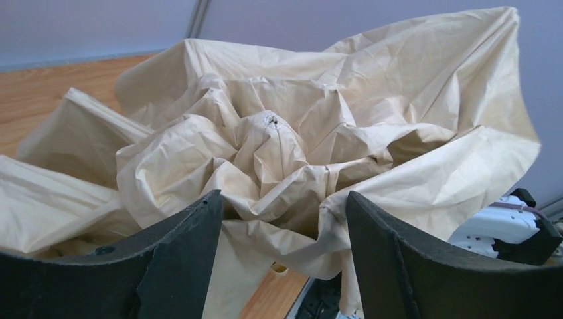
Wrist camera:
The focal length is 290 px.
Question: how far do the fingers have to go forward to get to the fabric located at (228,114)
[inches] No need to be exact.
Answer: 3 in

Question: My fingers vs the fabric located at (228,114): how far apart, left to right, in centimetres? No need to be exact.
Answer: 4 cm to the left

